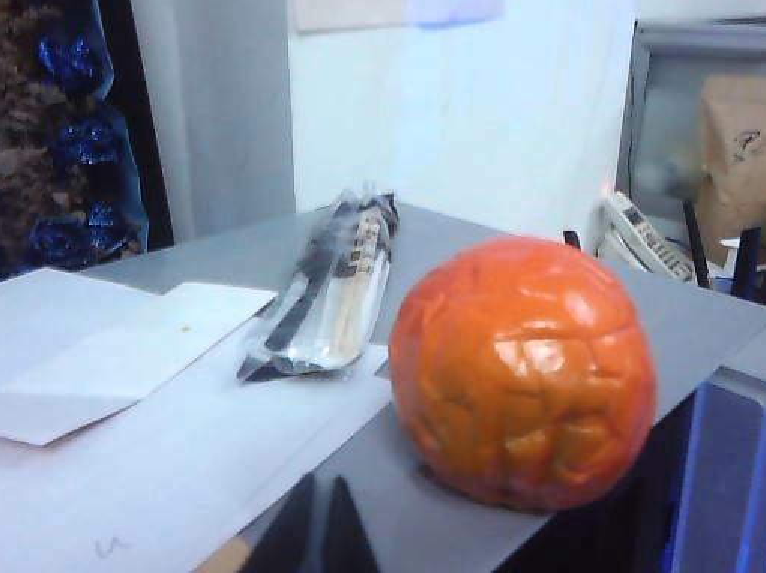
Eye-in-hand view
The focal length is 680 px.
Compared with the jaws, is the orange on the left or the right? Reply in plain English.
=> Easy: right.
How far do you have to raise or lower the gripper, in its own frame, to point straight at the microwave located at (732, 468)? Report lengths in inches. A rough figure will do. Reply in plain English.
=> Move the gripper 6 inches down.
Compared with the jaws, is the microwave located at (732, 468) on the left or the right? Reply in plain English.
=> Easy: right.
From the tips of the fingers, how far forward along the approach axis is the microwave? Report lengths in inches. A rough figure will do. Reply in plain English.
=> About 5 inches, forward only.
